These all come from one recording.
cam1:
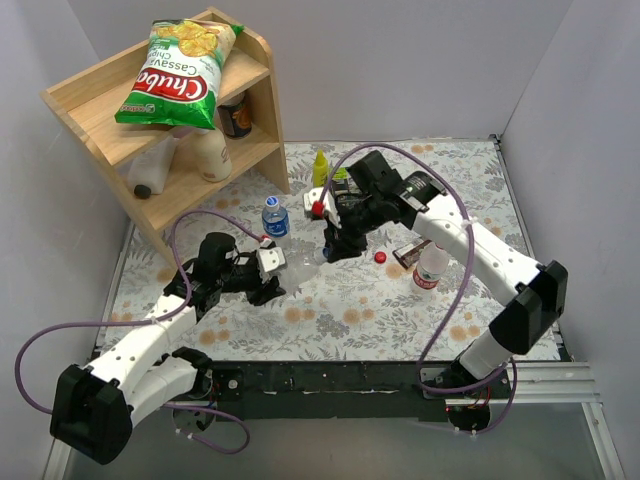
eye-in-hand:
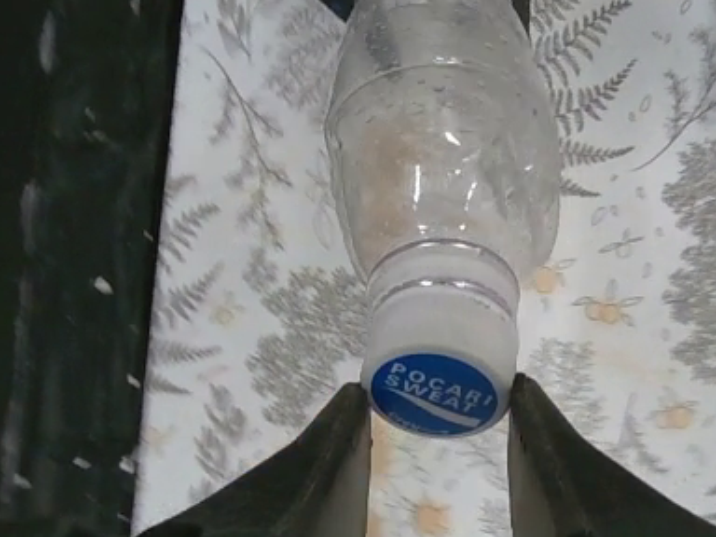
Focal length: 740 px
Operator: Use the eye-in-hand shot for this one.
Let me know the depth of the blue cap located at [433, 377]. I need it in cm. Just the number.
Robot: 13.3
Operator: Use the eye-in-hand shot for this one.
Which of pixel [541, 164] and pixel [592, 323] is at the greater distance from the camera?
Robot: pixel [592, 323]
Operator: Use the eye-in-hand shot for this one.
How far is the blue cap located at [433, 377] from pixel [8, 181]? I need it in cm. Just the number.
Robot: 34.4
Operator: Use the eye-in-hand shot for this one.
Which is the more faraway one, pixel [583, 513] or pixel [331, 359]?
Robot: pixel [331, 359]
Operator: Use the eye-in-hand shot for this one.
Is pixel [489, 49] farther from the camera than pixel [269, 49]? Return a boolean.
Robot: False
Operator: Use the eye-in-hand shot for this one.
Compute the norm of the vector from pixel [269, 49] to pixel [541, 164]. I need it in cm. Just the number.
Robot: 24.6
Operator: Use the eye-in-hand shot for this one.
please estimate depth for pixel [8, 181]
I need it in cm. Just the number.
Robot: 40.9
